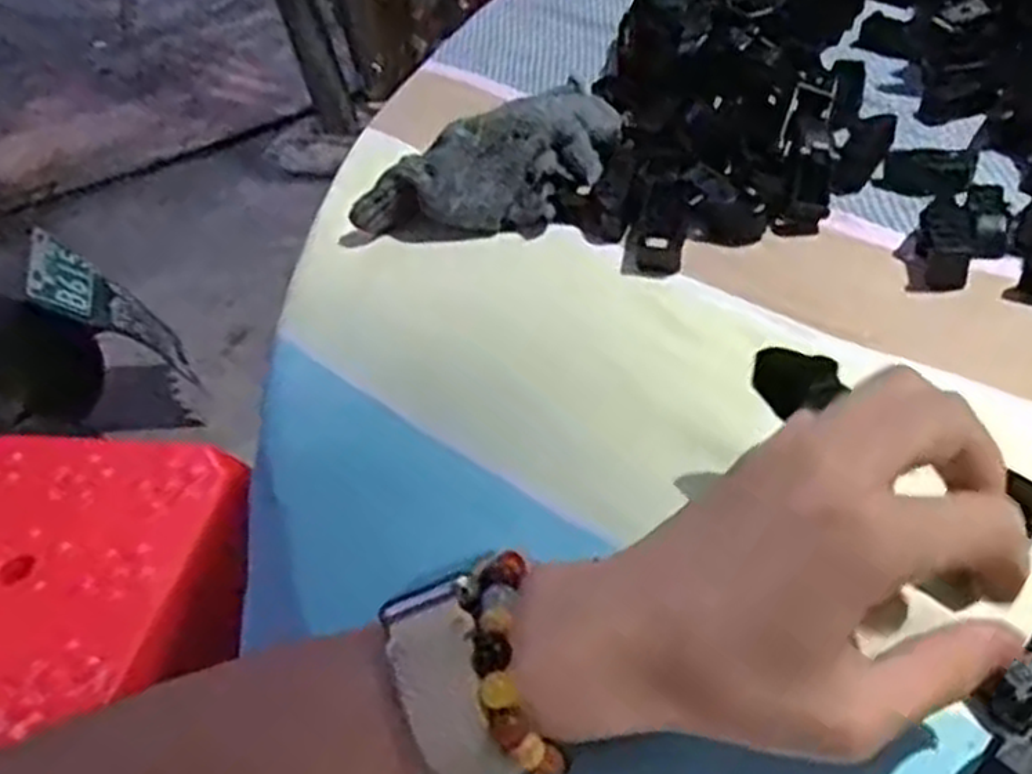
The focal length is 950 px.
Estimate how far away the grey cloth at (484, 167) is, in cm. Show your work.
Edges: (349, 223), (622, 126)
True size: about 15.0 cm
Size in pixels = sqrt((622 - 349)^2 + (223 - 126)^2) = 290 px
Distance from the camera = focal length * true size / size in pixels = 950 * 15.0 / 290 = 49.1 cm
